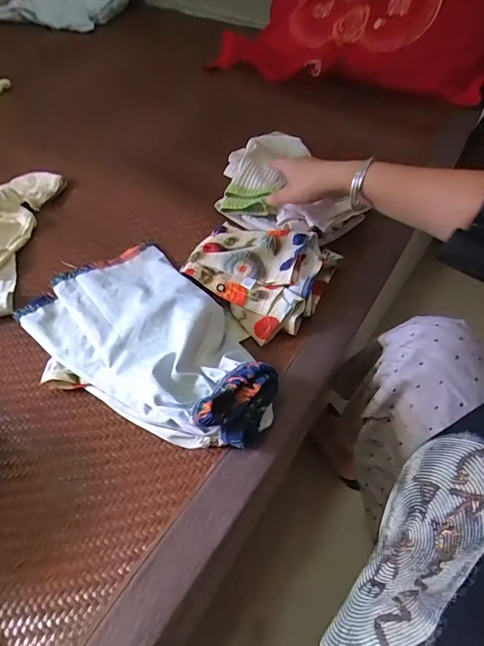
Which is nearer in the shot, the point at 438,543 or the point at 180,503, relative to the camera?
the point at 438,543

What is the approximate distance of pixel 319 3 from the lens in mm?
906

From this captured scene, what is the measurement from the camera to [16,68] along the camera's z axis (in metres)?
1.059

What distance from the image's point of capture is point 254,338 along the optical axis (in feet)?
1.733

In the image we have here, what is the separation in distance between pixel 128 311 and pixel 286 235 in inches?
9.73

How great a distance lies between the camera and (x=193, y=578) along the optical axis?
1.138ft

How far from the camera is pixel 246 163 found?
2.165 ft

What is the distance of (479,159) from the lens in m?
1.080

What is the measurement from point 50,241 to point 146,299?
0.253m

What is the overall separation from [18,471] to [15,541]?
0.236 ft

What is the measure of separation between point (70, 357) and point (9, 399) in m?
0.087

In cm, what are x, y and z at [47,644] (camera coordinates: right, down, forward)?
(-15.3, 25.2, 32.4)

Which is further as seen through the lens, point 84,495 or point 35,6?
point 35,6

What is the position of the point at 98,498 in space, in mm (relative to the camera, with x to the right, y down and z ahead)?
(-142, 174, 408)

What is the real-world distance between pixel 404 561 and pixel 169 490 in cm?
22.1

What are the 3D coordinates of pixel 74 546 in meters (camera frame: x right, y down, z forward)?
(-0.153, 0.203, 0.376)

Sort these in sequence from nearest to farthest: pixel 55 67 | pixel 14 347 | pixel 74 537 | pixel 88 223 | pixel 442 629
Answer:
pixel 442 629 < pixel 74 537 < pixel 14 347 < pixel 88 223 < pixel 55 67

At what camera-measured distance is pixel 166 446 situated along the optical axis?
0.439m

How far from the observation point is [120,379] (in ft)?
1.467

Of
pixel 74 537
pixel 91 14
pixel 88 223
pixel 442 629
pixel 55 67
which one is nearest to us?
pixel 442 629

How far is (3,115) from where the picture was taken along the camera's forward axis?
1.010 meters

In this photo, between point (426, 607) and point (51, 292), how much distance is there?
54.9 centimetres

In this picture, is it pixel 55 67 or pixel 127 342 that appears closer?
pixel 127 342
